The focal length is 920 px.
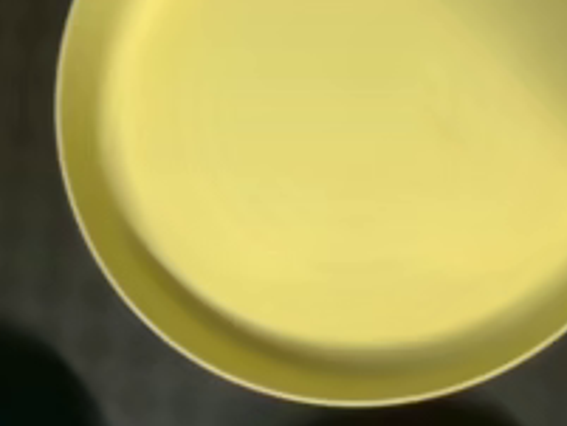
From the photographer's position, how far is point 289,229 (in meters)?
0.291

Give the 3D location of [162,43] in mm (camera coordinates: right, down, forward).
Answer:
(-40, -55, 304)

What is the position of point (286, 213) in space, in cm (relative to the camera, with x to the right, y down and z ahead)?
(0.0, 0.1, 29.2)

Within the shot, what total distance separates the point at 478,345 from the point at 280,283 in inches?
2.50

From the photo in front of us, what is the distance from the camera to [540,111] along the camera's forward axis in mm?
277

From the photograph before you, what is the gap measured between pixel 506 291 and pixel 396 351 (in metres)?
0.037

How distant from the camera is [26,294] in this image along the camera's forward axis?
310mm

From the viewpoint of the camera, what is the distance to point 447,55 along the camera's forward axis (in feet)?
0.937

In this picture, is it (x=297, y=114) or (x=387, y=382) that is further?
(x=297, y=114)

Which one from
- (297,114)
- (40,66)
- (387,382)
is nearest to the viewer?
(387,382)

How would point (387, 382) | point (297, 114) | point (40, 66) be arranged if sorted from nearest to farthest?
point (387, 382)
point (297, 114)
point (40, 66)

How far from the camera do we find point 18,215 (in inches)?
12.32

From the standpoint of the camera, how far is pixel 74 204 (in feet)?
0.947

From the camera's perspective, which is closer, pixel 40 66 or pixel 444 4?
pixel 444 4

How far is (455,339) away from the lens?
0.275m

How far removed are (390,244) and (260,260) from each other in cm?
4.1

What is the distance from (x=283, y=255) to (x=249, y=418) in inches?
2.11

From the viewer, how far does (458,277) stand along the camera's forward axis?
0.278 m

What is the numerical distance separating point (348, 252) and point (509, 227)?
0.048 m

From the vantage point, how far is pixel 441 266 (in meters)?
0.280

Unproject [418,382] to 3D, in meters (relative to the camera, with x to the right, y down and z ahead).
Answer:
(0.039, 0.050, 0.267)

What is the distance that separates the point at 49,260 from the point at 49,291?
1.1 centimetres
